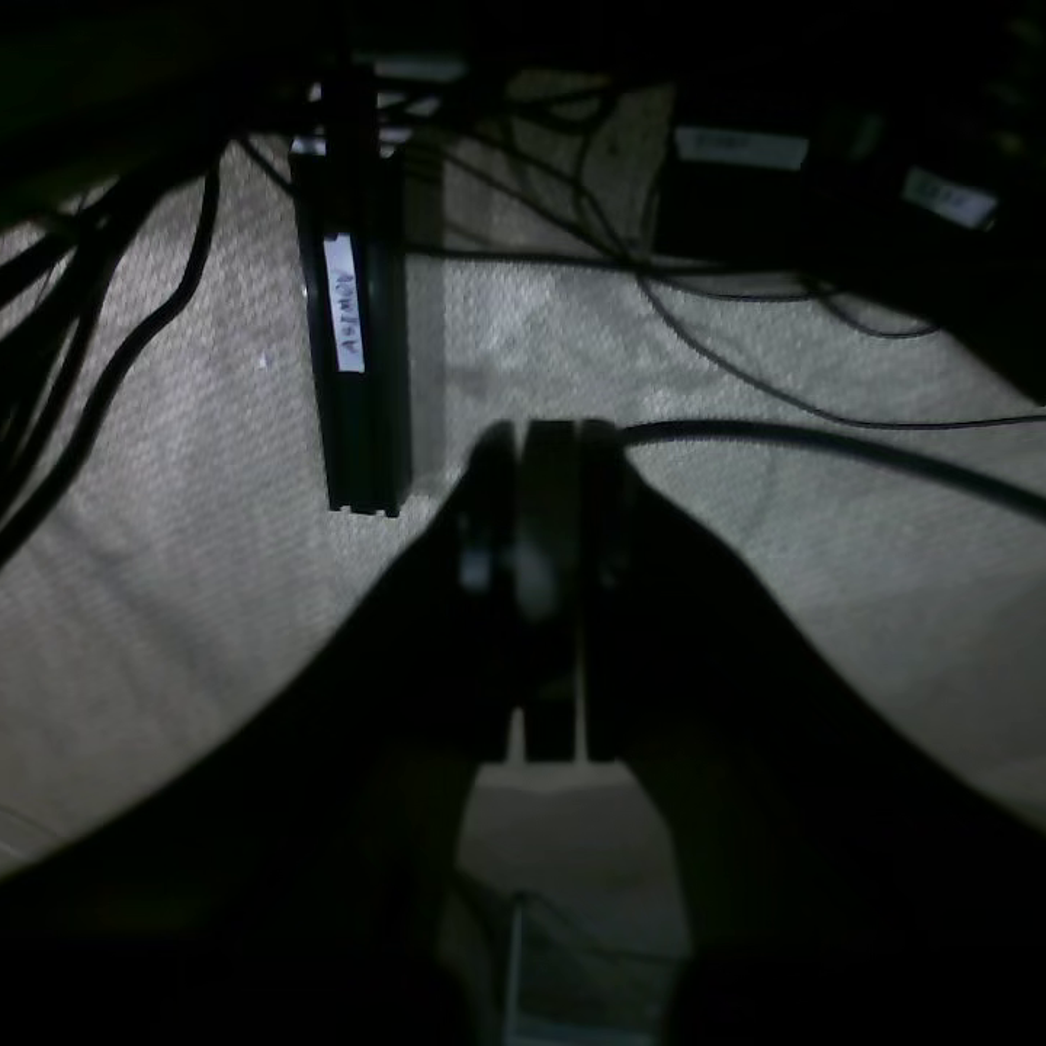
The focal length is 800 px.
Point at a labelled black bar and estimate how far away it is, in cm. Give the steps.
Position in the image: (349, 362)
Opposite edges: (305, 294), (404, 291)
Span in pixels = sqrt((404 - 305)^2 + (294 - 291)^2) = 99 px
Real span ≈ 6.8 cm
Distance from the camera = focal length * real span / span in pixels = 800 * 6.8 / 99 = 54.9 cm
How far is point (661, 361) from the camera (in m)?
0.638
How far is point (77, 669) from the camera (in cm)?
86.1
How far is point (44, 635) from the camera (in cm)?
82.9
